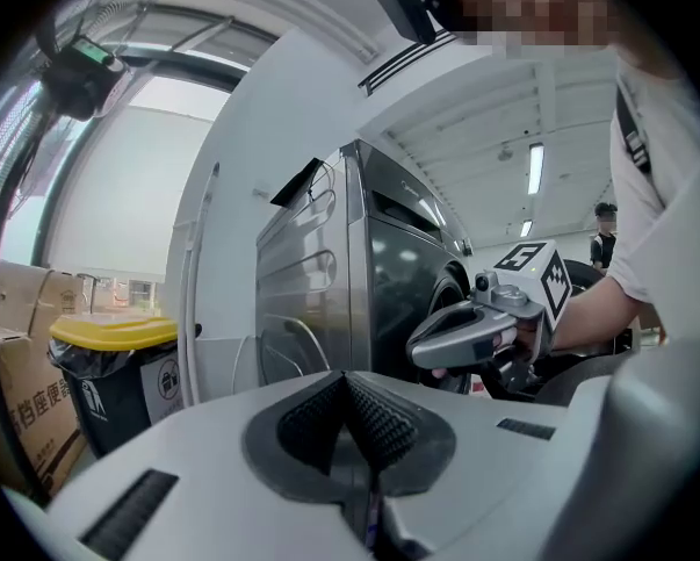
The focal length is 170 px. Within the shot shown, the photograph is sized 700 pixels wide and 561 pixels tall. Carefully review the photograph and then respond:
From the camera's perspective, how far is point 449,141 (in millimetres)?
1542

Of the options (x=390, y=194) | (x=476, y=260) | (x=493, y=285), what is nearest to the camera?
(x=493, y=285)

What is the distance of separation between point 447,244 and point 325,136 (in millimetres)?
1359

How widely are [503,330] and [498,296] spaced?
0.160 feet

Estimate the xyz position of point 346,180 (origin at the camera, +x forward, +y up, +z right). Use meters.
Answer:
(0.212, 0.130, -0.004)

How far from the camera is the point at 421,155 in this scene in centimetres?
196.4

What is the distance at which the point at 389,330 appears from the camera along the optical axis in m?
0.187

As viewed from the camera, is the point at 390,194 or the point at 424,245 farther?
the point at 424,245

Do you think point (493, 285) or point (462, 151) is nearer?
point (493, 285)

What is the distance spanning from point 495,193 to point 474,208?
0.506 meters

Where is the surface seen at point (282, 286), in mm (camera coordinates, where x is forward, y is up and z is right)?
(344, -11, -137)

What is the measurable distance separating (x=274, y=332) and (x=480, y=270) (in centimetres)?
451.6

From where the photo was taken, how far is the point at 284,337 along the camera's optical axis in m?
0.323

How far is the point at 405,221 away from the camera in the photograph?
0.251 m

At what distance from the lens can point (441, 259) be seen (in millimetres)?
300

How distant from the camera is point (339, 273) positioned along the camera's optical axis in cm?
20.9

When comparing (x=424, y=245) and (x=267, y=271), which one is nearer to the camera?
(x=424, y=245)

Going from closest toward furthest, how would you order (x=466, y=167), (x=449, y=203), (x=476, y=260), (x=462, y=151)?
1. (x=462, y=151)
2. (x=466, y=167)
3. (x=449, y=203)
4. (x=476, y=260)

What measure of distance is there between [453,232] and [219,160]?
1050mm

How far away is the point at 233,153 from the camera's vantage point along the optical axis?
701mm

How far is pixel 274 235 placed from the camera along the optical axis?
41.0cm

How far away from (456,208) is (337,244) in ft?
11.376

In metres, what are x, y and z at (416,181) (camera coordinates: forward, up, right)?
(0.288, 0.181, 0.121)
